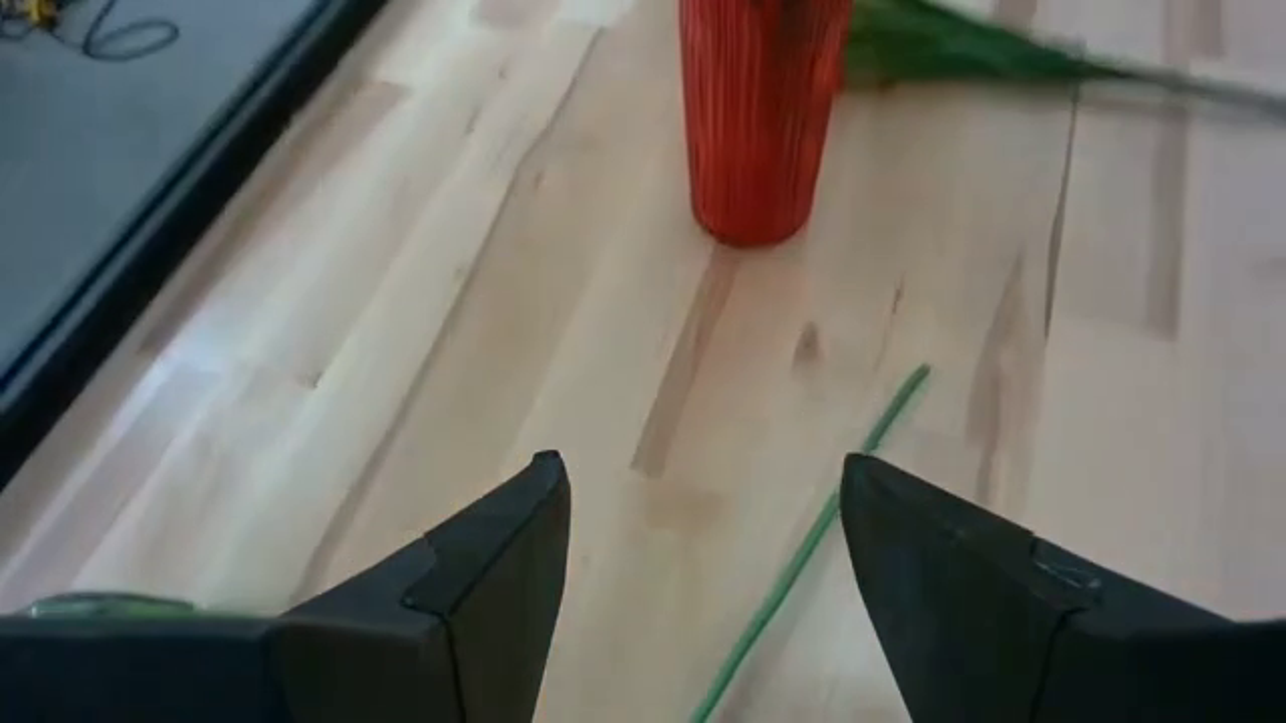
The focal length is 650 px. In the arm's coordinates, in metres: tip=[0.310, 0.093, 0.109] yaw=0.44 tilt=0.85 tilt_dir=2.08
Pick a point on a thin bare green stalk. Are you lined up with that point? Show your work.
Thin bare green stalk: at (806, 553)
Spot straight below the gripper: (711, 598)
Offset right in the image ~ 0.032 m
Offset up in the image ~ 0.014 m
Image right, in the arm's axes = (cos(yaw), sin(yaw)) = (cos(0.44), sin(0.44)) = (0.905, 0.426)
Image up, in the arm's axes = (-sin(yaw), cos(yaw)) = (-0.426, 0.905)
Move = offset right * image right + offset up * image up = 0.032 * (0.905, 0.426) + 0.014 * (-0.426, 0.905) = (0.023, 0.026) m
Target = tip + move = (0.310, 0.093) + (0.023, 0.026) = (0.333, 0.119) m
Distance to move = sqrt(0.023**2 + 0.026**2) = 0.035 m
Lined up (within 0.02 m)? 0.035 >= 0.02, so no
